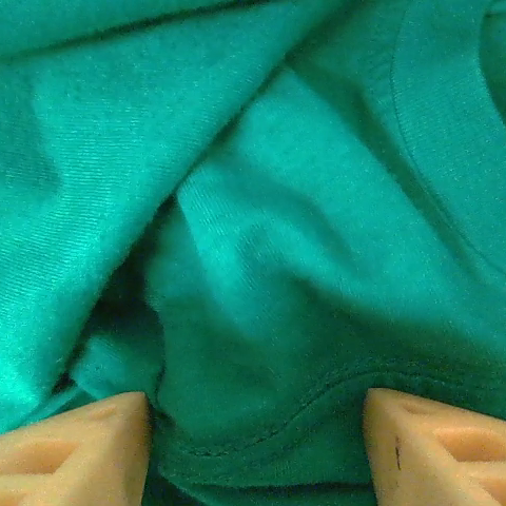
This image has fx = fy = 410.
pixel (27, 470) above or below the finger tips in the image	below
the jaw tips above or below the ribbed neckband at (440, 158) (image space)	below
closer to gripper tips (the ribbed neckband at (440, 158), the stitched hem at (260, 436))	the stitched hem
